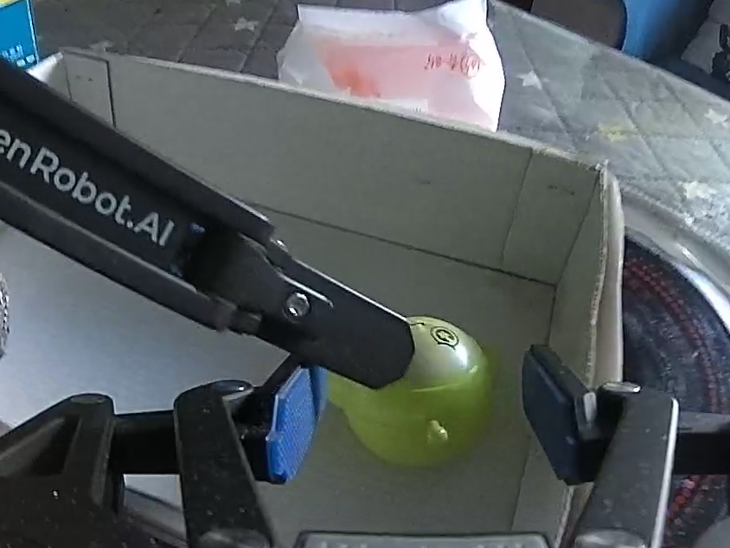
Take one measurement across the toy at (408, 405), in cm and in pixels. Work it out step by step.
Actual size ≈ 4.8 cm
Edges: (359, 442), (483, 351)
Apparent size = √((483 − 359)² + (442 − 351)²) = 154 px
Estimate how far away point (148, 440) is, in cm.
8.3
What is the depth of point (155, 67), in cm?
29.1
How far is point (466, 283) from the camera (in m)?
0.290
